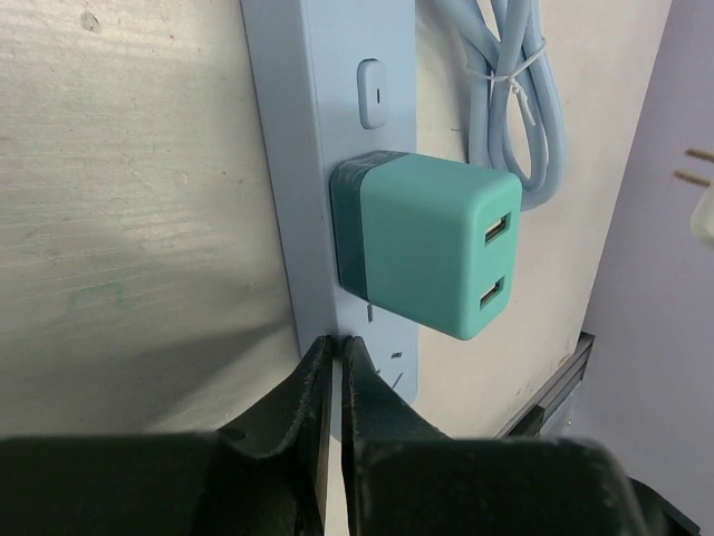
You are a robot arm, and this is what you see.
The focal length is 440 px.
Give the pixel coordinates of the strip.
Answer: (312,112)
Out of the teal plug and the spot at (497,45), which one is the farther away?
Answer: spot at (497,45)
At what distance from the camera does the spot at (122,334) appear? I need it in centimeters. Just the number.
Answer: 11.5
